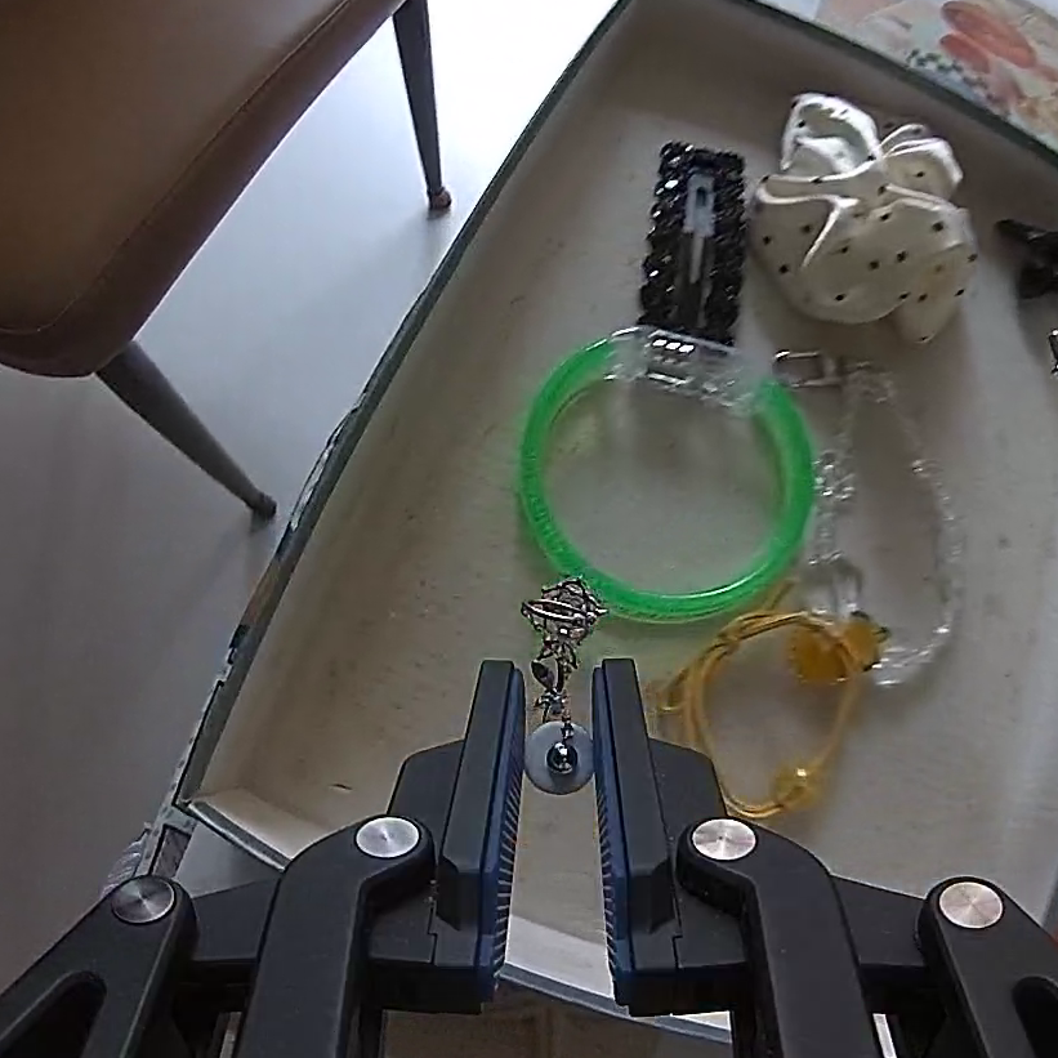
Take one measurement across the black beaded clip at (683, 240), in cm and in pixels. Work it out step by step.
Physical size ≈ 3.0 cm
Endpoints: (647, 235), (747, 249)
Size in pixels = √((747 - 647)² + (249 - 235)²) = 101 px
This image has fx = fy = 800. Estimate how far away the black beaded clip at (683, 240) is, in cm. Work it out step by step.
Depth = focal length × physical size / size in pixels = 800 × 3.0 / 101 = 23.8 cm
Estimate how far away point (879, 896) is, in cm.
7.4
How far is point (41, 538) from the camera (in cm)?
74.3
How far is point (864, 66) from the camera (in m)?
0.237
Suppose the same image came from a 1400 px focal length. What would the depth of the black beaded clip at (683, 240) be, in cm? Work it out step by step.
Depth = focal length × physical size / size in pixels = 1400 × 3.0 / 101 = 41.6 cm
